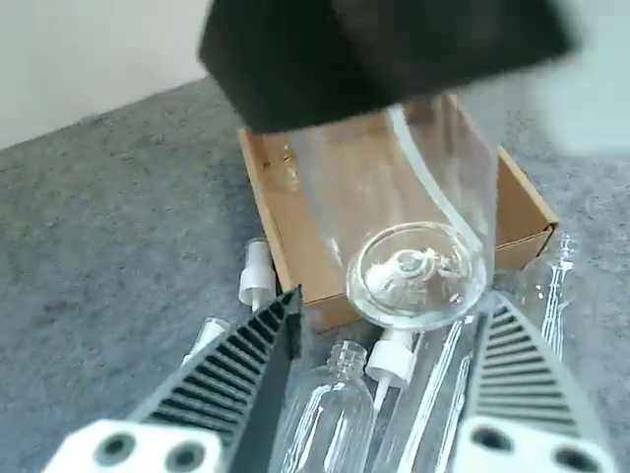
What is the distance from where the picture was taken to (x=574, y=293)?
26.3cm

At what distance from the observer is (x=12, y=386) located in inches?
10.70

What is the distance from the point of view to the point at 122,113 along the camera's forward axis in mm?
424

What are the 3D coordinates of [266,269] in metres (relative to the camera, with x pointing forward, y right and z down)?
(0.296, -0.032, 0.023)

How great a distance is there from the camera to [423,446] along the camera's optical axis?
0.227 metres

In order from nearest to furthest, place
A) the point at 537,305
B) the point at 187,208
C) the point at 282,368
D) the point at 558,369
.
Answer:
1. the point at 558,369
2. the point at 282,368
3. the point at 537,305
4. the point at 187,208

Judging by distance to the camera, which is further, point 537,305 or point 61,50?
point 61,50

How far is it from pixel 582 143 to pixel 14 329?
0.419 meters

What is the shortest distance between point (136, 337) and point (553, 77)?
1.266ft

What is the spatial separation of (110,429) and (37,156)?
0.403 metres

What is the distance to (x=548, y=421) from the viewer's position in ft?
0.253

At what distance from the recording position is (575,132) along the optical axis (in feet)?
1.104

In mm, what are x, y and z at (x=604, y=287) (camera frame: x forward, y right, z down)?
(262, 171, 30)

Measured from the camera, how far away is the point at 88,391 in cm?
26.3

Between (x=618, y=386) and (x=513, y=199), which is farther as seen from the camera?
(x=513, y=199)

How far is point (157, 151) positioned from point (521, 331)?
0.349m

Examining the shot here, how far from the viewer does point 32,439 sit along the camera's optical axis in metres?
0.251

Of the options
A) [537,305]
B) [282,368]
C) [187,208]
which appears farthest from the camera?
[187,208]

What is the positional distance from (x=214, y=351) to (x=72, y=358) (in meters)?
0.221

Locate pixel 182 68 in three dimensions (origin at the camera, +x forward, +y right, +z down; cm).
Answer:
(41.5, -12.2, -15.5)

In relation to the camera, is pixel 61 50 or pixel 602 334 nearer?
pixel 602 334

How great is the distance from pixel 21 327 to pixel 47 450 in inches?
3.52

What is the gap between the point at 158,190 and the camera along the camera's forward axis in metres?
0.355
